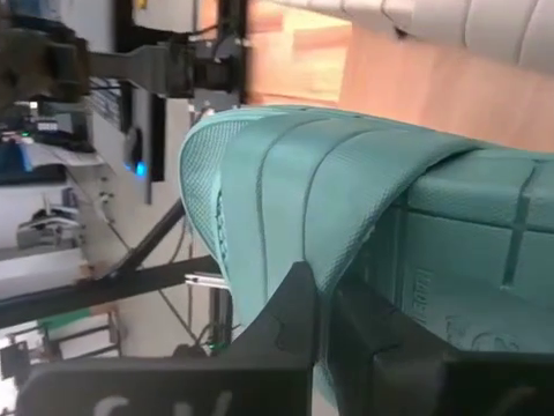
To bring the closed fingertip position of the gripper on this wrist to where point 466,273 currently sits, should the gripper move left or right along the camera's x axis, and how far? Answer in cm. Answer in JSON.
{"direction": "right", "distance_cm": 3.4}

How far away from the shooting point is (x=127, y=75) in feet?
1.95

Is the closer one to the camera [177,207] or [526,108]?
[526,108]

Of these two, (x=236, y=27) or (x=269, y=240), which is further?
(x=236, y=27)

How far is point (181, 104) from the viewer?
1.05m

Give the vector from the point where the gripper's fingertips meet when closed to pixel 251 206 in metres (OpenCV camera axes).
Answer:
(-0.022, -0.020, 0.018)

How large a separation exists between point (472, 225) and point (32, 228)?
618.0 cm

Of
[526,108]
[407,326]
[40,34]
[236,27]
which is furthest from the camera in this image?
[236,27]

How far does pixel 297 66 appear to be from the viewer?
1.873 ft

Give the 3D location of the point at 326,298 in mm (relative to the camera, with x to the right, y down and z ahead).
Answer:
(12, 22, 89)

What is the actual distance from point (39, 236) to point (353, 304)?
244.33 inches

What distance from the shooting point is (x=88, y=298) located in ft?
2.04

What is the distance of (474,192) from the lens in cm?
8.7

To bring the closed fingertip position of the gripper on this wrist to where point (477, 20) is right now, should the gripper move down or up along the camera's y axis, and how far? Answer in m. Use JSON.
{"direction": "up", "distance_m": 0.099}

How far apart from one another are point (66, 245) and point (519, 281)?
633.2cm

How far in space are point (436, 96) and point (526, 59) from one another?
0.07m

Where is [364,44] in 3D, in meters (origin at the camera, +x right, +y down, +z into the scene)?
(0.064, -0.119, 0.271)

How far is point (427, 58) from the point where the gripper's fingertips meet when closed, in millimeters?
187

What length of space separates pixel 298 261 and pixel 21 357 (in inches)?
253.51

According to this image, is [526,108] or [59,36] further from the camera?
[59,36]

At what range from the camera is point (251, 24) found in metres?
0.66

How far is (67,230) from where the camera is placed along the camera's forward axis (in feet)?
18.14

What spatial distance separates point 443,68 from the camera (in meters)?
0.23

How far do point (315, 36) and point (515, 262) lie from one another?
0.51 meters

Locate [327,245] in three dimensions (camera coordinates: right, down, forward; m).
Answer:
(0.013, 0.010, 0.097)

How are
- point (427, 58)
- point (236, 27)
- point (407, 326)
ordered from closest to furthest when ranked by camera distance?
point (407, 326), point (427, 58), point (236, 27)

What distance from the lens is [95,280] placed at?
25.17 inches
